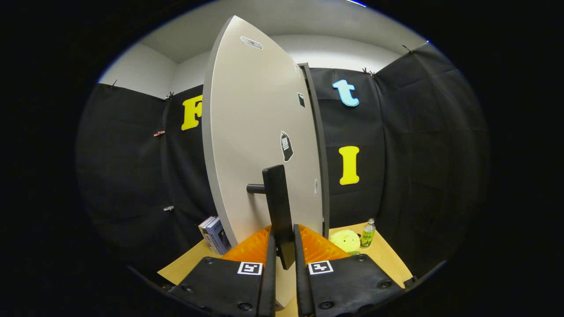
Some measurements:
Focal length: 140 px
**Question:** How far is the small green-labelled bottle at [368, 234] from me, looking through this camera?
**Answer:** 53.0 cm

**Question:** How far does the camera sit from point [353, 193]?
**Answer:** 97.1 cm

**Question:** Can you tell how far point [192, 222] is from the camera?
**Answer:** 94.5 cm

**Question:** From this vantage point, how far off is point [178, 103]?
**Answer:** 82.0 cm

